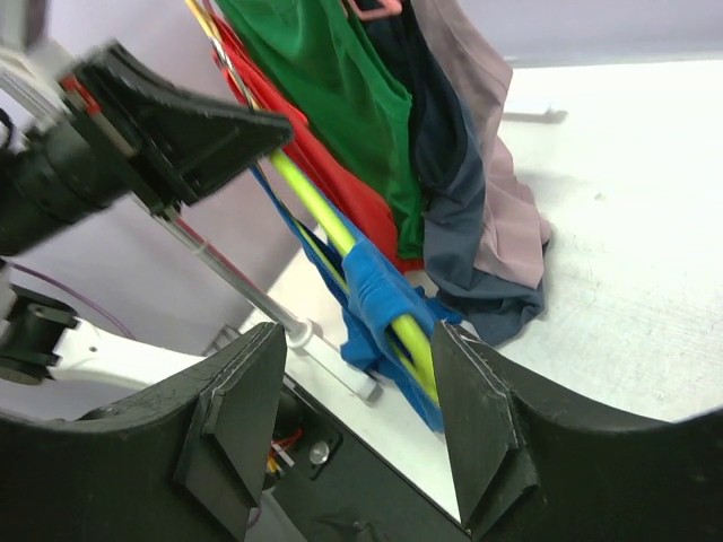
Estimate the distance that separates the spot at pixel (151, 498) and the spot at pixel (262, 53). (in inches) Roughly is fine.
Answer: Roughly 25 in.
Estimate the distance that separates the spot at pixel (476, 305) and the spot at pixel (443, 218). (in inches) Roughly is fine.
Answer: Roughly 5 in.
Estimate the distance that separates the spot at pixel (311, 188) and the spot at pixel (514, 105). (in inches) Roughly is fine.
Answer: Roughly 24 in.
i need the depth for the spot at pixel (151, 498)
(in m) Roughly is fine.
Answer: Roughly 0.06 m.
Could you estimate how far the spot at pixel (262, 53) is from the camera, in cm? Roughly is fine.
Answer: Roughly 59 cm.
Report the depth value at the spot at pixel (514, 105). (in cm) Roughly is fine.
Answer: Roughly 76 cm.
